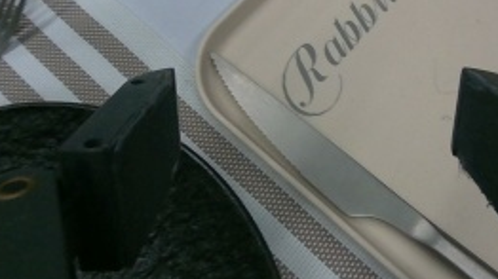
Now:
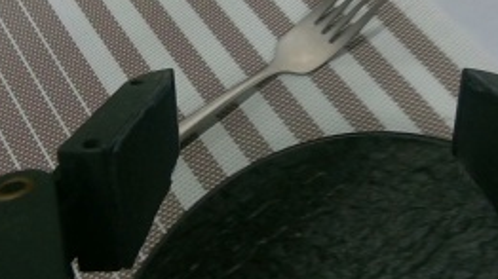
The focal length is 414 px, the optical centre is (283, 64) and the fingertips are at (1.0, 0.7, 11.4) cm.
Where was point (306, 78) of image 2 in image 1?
out of view
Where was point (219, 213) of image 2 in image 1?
out of view
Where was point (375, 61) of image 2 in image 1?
[46, 48]
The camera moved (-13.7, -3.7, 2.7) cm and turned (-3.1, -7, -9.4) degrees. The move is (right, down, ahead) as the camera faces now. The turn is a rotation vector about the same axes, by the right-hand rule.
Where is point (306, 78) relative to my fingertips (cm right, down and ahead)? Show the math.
Same point in image 1: out of view, so can't triangulate
Depth ≈ 19.7 cm
Right of the camera = (x − centre x) × depth / focal length = (306 − 283) × 19.7 / 414 = 1.1 cm
Down from the camera = (y − centre y) × depth / focal length = (78 − 64) × 19.7 / 414 = 0.7 cm
Offset = (right, down, depth) − fingertips = (1.1, 0.7, 19.7) − (1.0, 0.7, 11.4) = (0.1, 0.0, 8.3) cm
Is that point where the fingertips would close? no
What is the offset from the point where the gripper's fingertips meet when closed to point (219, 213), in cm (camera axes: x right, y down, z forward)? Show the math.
Same point in image 1: out of view, so can't triangulate
Depth ≈ 15.7 cm
Right of the camera = (x − centre x) × depth / focal length = (219 − 283) × 15.7 / 414 = -2.4 cm
Down from the camera = (y − centre y) × depth / focal length = (213 − 64) × 15.7 / 414 = 5.7 cm
Offset = (right, down, depth) − fingertips = (-2.4, 5.7, 15.7) − (1.0, 0.7, 11.4) = (-3.4, 5.0, 4.3) cm
Is that point where the fingertips would close? no
